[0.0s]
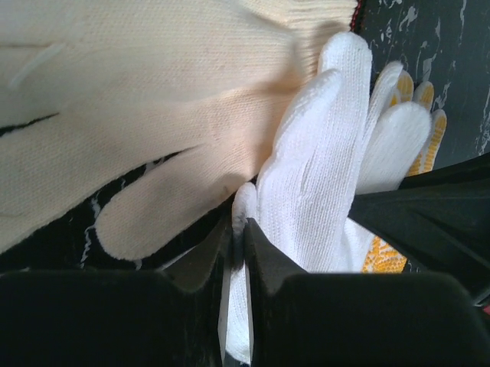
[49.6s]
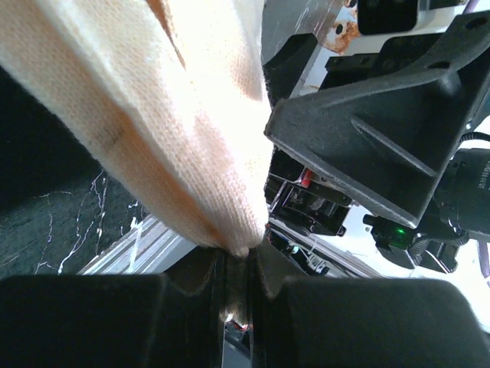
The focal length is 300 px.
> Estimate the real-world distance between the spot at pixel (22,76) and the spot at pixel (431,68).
about 5.6 inches
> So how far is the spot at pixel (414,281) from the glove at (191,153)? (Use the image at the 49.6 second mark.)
about 2.7 inches
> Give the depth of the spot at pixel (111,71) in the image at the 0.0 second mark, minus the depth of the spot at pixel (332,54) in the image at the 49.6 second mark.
-19.9 inches
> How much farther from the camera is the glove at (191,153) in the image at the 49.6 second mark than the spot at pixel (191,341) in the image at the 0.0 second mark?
1.4 inches
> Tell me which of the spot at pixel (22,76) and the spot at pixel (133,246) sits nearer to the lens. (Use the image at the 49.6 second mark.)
the spot at pixel (22,76)
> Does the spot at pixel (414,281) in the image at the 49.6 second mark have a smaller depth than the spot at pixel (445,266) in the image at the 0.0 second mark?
yes
